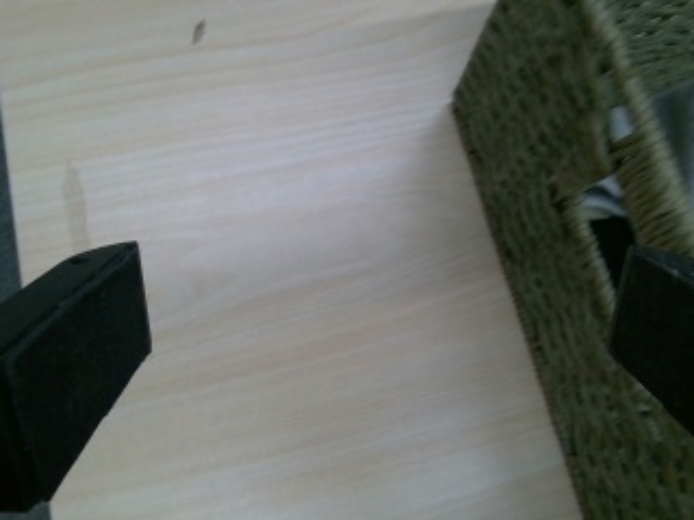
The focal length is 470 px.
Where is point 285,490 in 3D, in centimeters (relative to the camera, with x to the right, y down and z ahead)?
(-2.9, 10.9, 22.1)

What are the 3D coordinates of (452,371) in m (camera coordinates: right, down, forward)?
(0.053, 0.057, 0.238)

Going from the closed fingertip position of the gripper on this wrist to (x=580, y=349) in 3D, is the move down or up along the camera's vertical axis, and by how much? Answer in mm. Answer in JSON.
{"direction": "down", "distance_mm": 37}

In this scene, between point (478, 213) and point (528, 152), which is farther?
point (478, 213)

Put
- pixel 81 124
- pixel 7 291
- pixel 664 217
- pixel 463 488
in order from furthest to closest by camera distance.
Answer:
pixel 7 291 → pixel 81 124 → pixel 463 488 → pixel 664 217

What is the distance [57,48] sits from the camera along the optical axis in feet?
0.863

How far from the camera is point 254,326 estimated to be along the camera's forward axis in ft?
0.778

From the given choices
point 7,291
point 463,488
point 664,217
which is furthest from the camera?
point 7,291

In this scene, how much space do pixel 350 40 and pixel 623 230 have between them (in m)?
0.181

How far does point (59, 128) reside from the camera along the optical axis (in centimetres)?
25.3

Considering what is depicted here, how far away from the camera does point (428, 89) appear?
0.891 ft

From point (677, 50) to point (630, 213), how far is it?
0.199 meters

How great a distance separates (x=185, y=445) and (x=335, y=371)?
0.079 m

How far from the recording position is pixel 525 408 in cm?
23.7

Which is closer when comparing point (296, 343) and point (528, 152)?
point (528, 152)

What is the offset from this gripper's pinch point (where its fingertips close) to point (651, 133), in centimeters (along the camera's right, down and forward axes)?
(8.1, -4.0, 2.7)

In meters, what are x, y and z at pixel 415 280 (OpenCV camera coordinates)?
(0.036, 0.011, 0.247)

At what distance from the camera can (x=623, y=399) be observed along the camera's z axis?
0.181 metres

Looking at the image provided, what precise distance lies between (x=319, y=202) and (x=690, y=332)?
19.7 centimetres

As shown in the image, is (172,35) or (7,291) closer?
(172,35)

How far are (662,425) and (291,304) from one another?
16.3 cm

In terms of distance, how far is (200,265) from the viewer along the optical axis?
242mm

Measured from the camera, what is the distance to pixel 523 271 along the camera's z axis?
0.230 metres

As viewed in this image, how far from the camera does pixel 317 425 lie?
0.229m

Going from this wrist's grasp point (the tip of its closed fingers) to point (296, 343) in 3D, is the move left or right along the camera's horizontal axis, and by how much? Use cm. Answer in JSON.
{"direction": "left", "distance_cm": 3.5}

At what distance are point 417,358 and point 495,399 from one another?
0.145ft

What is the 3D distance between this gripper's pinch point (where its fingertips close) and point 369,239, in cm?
13.9
